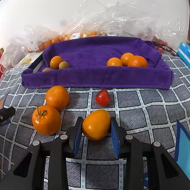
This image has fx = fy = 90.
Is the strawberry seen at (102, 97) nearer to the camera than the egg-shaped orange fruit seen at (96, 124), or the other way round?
egg-shaped orange fruit
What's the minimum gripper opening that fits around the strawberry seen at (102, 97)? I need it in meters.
0.022
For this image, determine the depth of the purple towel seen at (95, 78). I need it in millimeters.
157
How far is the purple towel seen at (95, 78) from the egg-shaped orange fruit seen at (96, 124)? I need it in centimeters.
8.4
